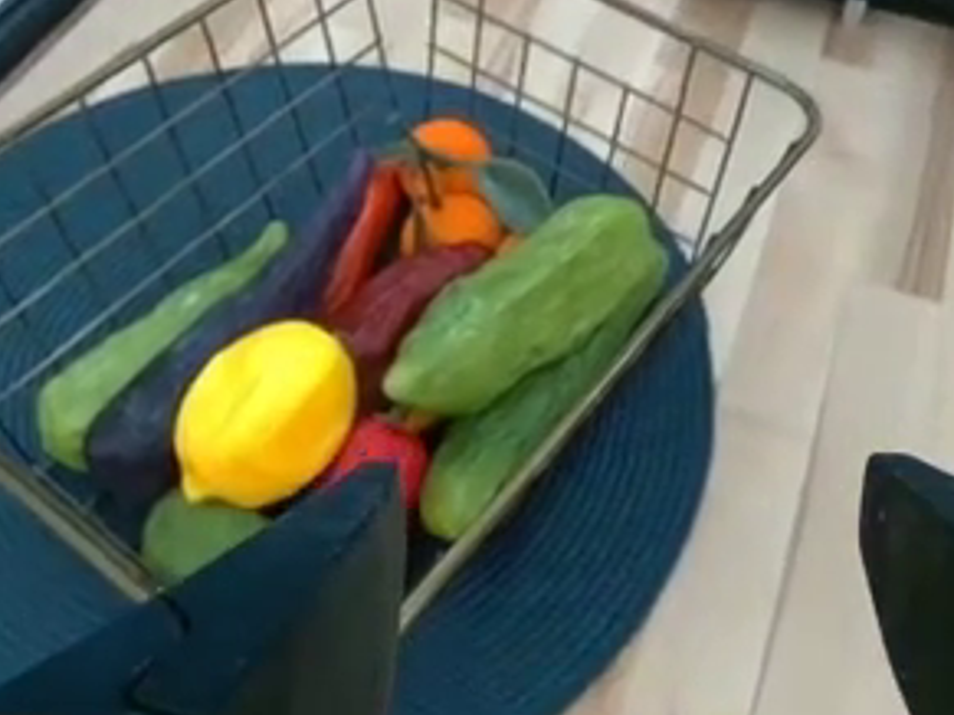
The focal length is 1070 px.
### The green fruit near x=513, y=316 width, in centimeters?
4.3 cm.

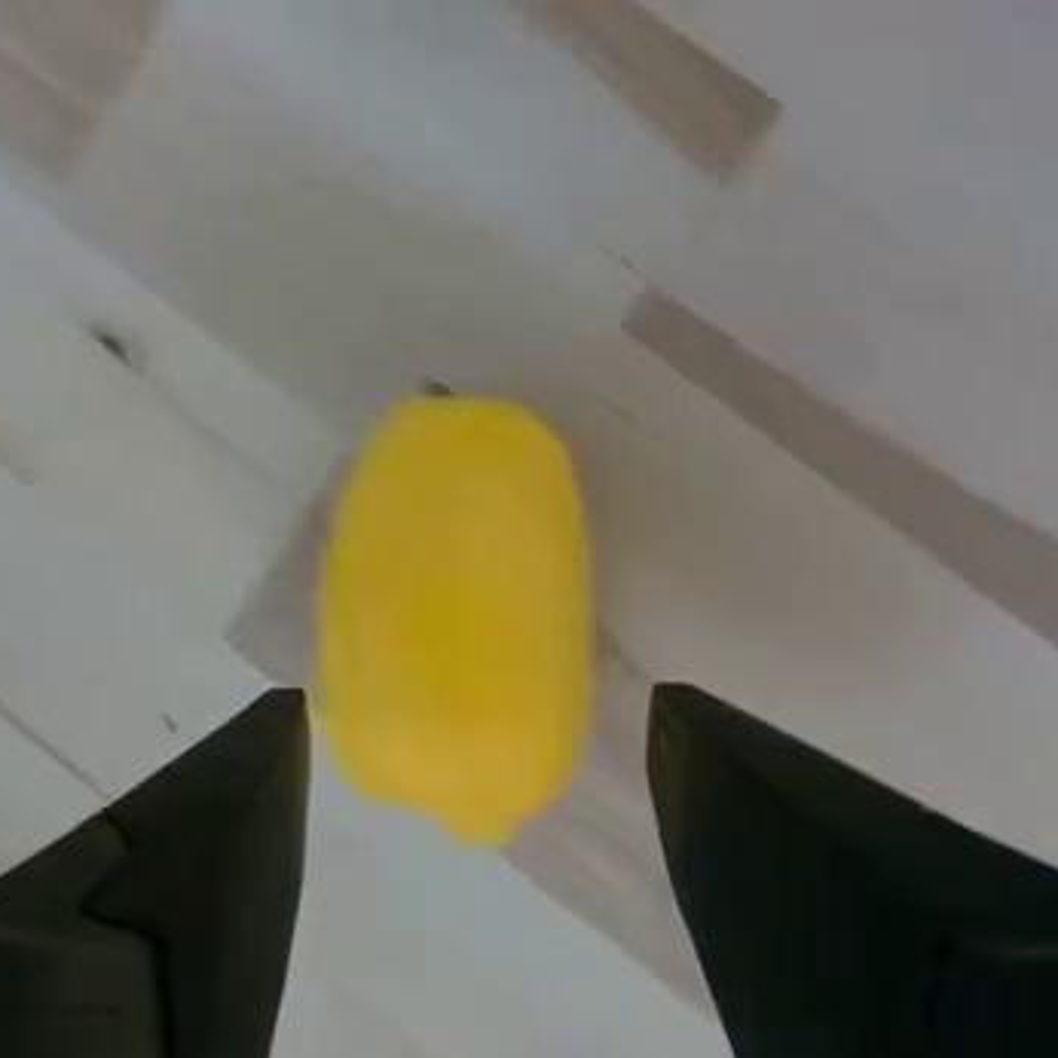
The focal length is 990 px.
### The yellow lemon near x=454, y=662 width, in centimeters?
4.3 cm.

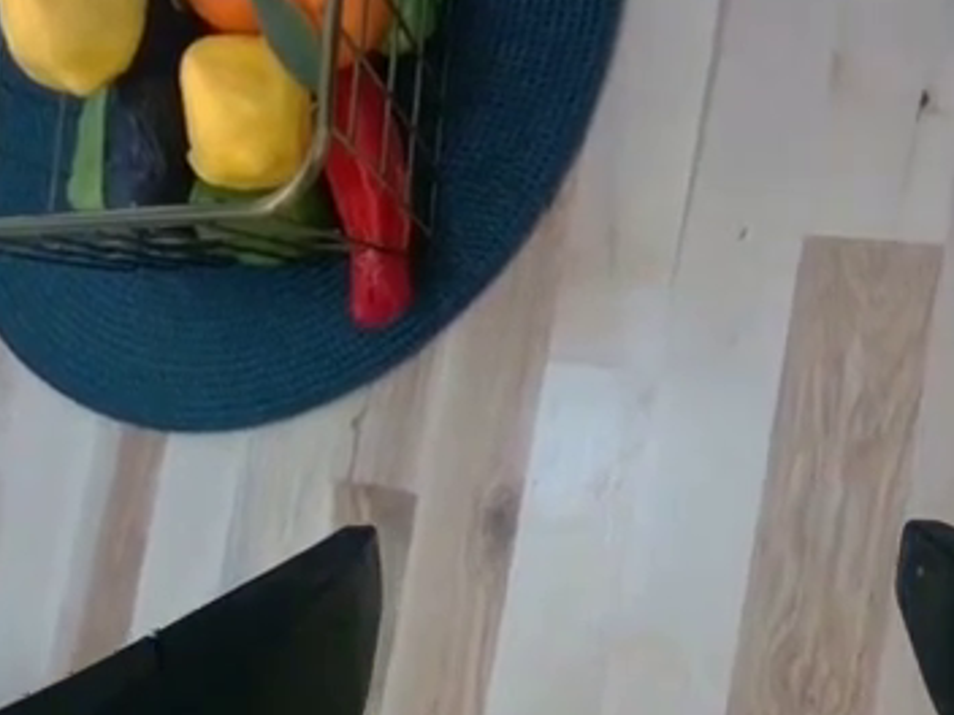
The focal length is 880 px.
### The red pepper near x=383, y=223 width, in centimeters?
3.0 cm.

